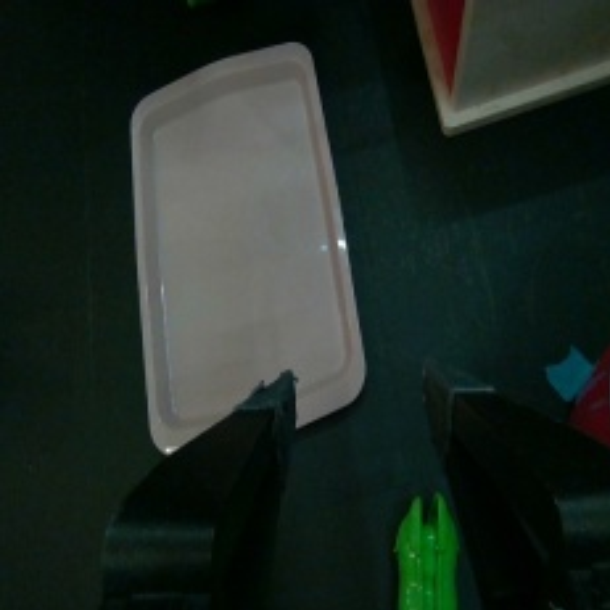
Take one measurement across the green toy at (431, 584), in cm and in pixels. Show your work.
True size ≈ 2.8 cm
Endpoints: (400, 584), (455, 584)
Size in pixels = 455 − 400 = 55 px
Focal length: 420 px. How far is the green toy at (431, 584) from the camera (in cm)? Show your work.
Distance = focal length × true size / size in pixels = 420 × 2.8 / 55 = 21.4 cm
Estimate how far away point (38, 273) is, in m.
0.299
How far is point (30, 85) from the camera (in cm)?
34.2
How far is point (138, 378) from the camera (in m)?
0.272
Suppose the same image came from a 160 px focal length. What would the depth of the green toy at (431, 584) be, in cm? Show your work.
Distance = focal length × true size / size in pixels = 160 × 2.8 / 55 = 8.1 cm
